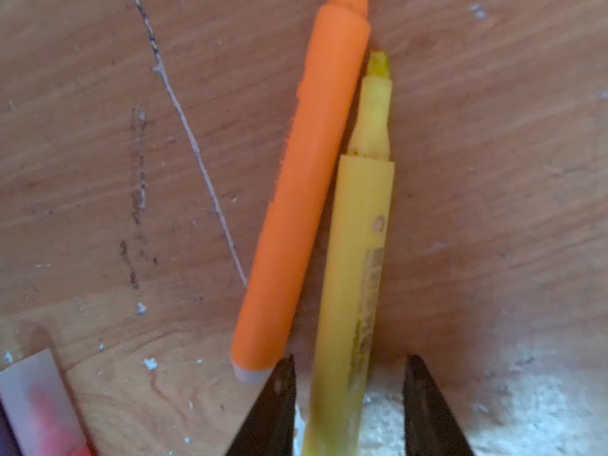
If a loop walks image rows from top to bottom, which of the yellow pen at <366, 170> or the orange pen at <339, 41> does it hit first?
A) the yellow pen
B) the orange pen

B

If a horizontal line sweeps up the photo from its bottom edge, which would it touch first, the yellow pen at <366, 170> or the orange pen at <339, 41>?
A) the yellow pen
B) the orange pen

A

